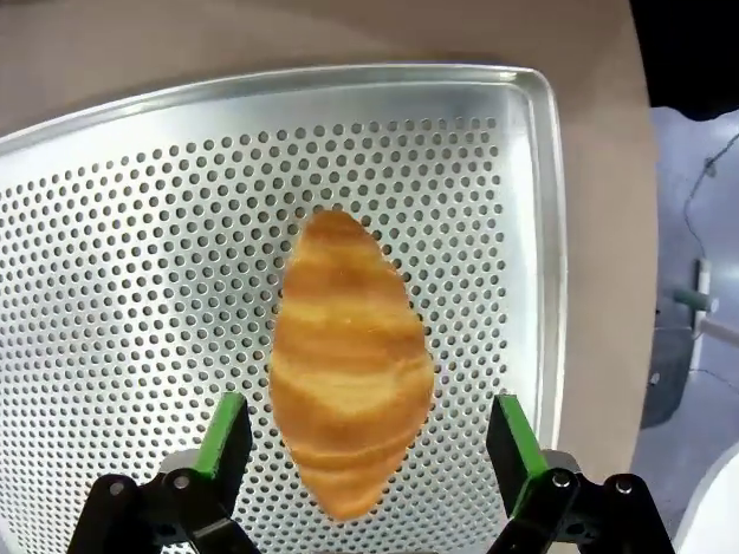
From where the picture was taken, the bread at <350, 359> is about 6 inches away.
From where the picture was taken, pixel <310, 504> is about 8 inches away.
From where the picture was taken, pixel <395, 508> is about 9 inches away.
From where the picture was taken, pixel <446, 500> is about 9 inches away.
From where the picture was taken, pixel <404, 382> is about 6 inches away.
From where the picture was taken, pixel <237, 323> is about 7 inches away.
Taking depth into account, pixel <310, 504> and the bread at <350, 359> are 5 inches apart.
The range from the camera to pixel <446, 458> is 9 inches.
